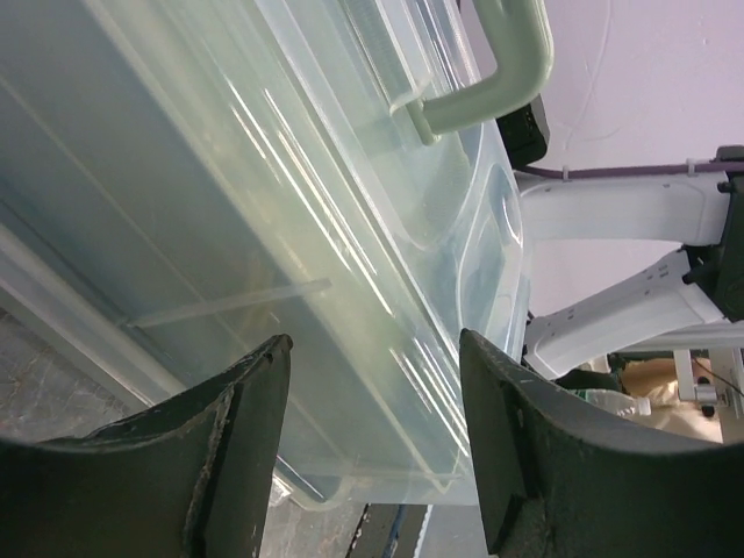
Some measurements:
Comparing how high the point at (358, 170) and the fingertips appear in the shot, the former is higher.
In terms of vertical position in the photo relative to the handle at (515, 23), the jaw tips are further down.
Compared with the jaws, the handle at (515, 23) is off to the right.
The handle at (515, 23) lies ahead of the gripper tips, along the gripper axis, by 0.093 metres.
